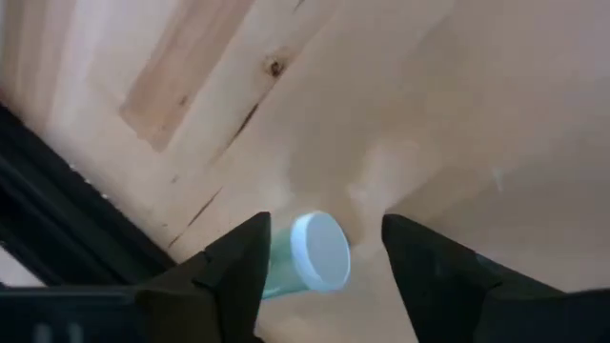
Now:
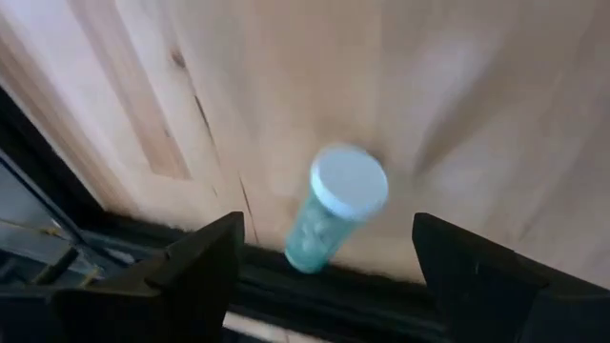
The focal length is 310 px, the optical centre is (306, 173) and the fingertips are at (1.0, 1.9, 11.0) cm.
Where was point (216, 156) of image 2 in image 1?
[216, 158]
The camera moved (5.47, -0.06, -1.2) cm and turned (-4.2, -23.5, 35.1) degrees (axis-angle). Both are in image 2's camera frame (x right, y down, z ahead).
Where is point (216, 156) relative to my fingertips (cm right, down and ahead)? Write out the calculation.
Match in image 1: (216, 158)
Lens distortion: small
With the camera's turn undone = (216, 158) rotated by (4.2, 23.5, -35.1) degrees = (339, 152)
Shift in x = 339 - 216 = 123 px
Pixels from centre = 339 - 306 = 33 px
Depth = (focal length * move right - pixels from centre * move ahead) / shift = (310 * 5.47 - 33 * (-1.2)) / 123 = (1695.7 - (-39.6)) / 123 = 1735.3 / 123 = 14.1 cm
Right of the camera = (x - centre x) * depth / focal length = (216 - 306) * 14.1 / 310 = -4.1 cm
Down from the camera = (y - centre y) * depth / focal length = (156 - 173) * 14.1 / 310 = -0.8 cm
Offset = (right, down, depth) - fingertips = (-4.1, -0.8, 14.1) - (1.0, 1.9, 11.0) = (-5.1, -2.7, 3.1) cm
Between the fingers? no
